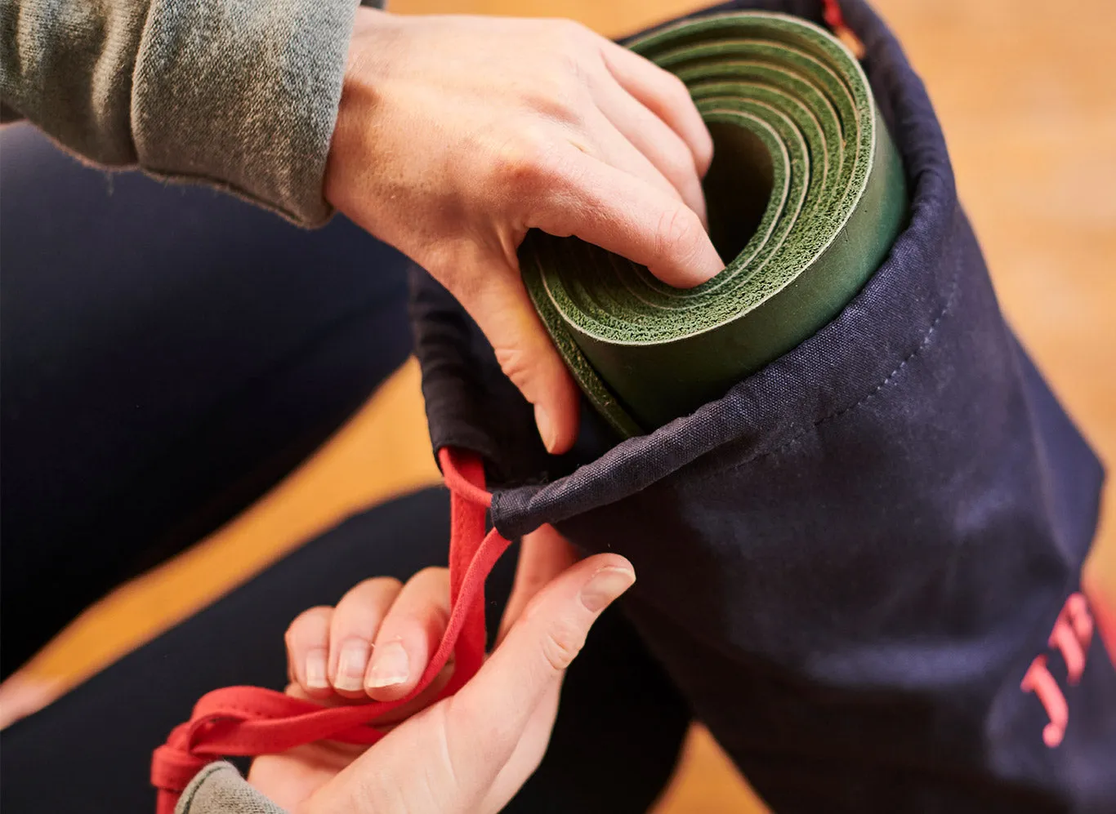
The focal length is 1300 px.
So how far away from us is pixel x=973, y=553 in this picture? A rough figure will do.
approx. 41 cm
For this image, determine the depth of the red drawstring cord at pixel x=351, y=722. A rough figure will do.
approx. 39 cm
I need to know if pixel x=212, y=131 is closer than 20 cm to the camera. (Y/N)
N
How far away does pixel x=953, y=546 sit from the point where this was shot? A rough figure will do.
approx. 40 cm
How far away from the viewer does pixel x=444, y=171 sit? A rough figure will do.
approx. 39 cm
